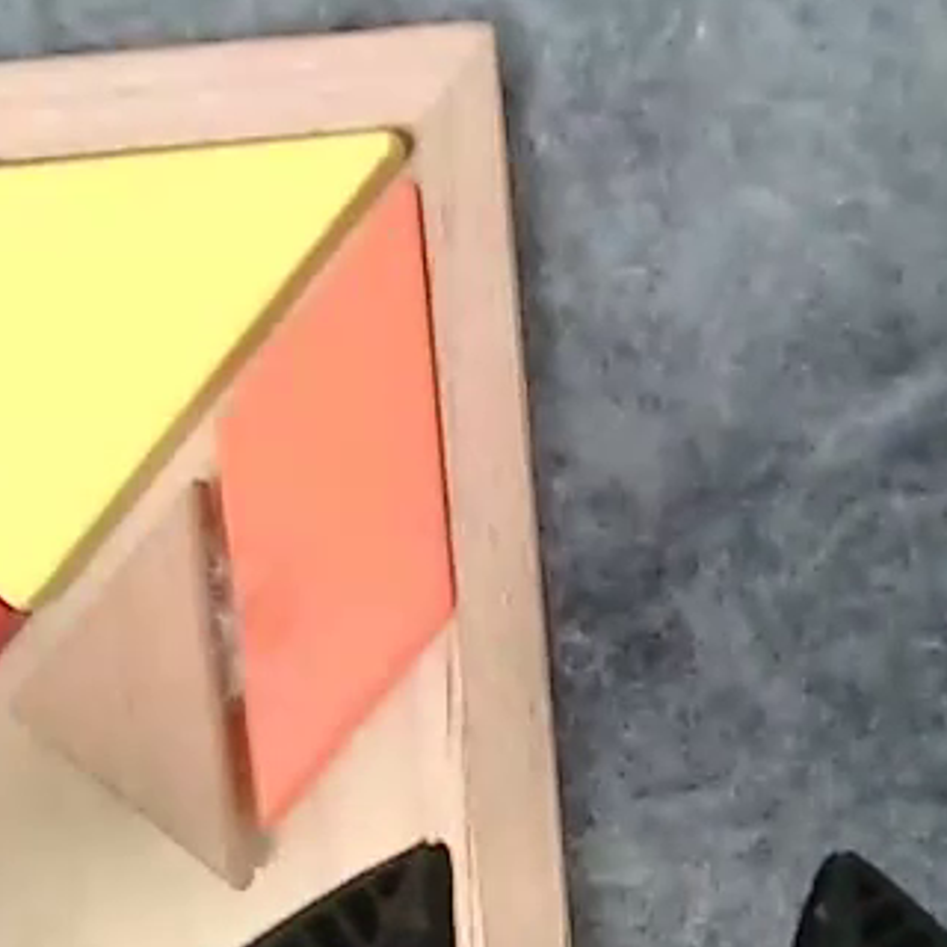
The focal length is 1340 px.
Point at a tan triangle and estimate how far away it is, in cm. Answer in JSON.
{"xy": [149, 726], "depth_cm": 16.6}
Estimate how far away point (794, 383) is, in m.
0.16
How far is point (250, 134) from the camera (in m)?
0.15
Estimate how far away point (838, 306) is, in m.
0.16
